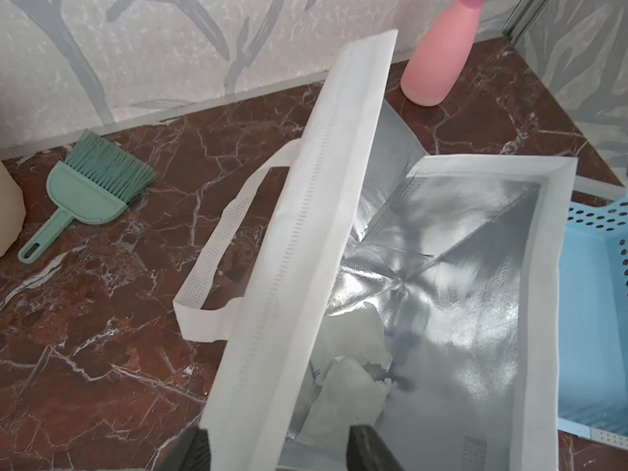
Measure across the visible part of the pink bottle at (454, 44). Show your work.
Physical size ≈ 7.0 cm
Edges: (428, 30), (470, 53)
Size in the image = √((470 - 428)² + (53 - 30)²) = 48 px
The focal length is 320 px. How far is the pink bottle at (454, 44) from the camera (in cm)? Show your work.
Distance from the camera = focal length × physical size / size in the image = 320 × 7.0 / 48 = 46.7 cm
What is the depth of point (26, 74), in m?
0.41
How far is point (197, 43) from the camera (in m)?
0.47
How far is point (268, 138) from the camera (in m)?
0.50
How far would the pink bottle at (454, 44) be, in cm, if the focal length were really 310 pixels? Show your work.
Distance from the camera = focal length × physical size / size in the image = 310 × 7.0 / 48 = 45.2 cm
